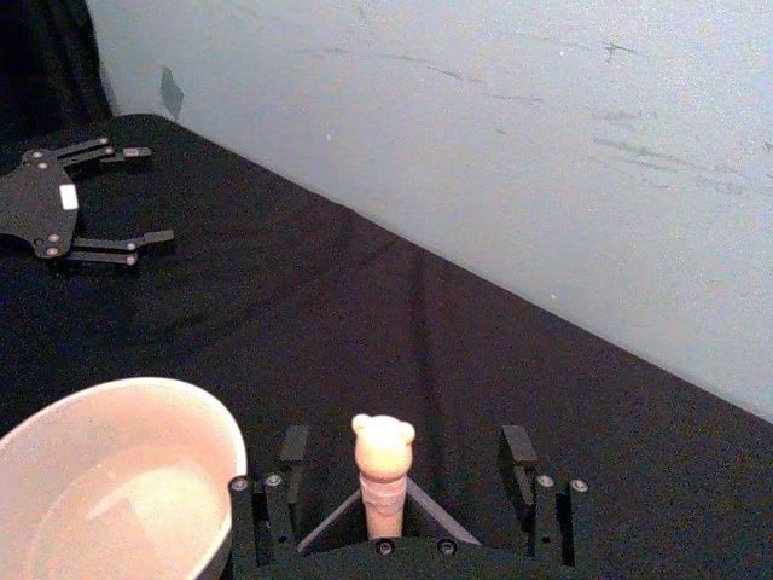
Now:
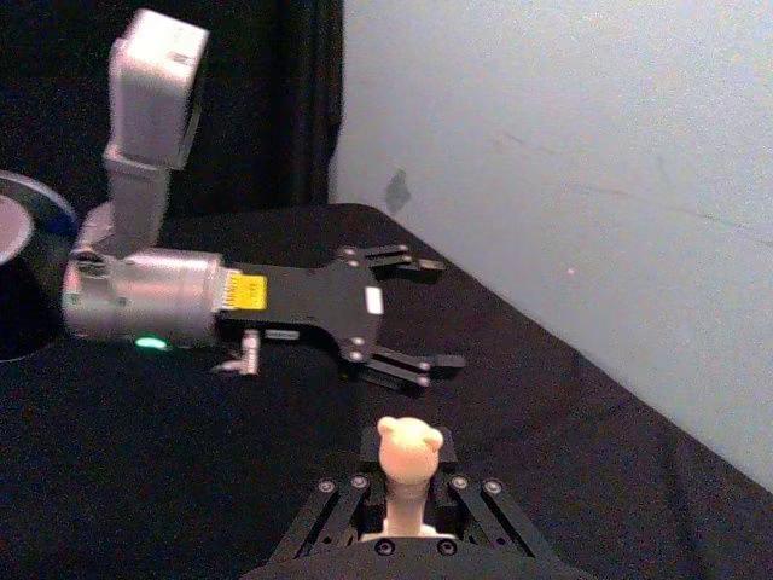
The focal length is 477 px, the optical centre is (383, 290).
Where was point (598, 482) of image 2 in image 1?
[355, 313]
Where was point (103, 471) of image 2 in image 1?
out of view
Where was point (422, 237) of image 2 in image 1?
[204, 134]
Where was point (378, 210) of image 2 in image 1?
[158, 116]
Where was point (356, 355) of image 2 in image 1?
[52, 251]
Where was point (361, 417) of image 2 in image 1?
[137, 316]
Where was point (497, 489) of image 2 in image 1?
on the gripper
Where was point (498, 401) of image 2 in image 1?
[273, 270]
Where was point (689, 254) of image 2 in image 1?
[403, 97]
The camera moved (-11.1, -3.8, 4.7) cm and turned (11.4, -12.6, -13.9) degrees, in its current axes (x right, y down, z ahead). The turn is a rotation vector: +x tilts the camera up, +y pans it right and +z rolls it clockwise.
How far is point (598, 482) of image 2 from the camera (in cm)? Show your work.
In image 1: (355, 313)
Lens distortion: small
With the camera's turn undone = (355, 313) rotated by (-11.4, 12.6, 13.9) degrees = (444, 416)
Shift in x = 444 - 598 = -154 px
Pixels from centre = 444 - 383 = 61 px
Depth = (focal length × move right - pixels from centre × move ahead) / shift = (477 × (-11.1) - 61 × 4.7) / (-154) = (-5294.7 - 286.7) / (-154) = -5581.4 / (-154) = 36.2 cm
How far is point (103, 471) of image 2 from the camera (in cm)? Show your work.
In image 1: out of view, so can't triangulate
Depth ≈ 31.4 cm
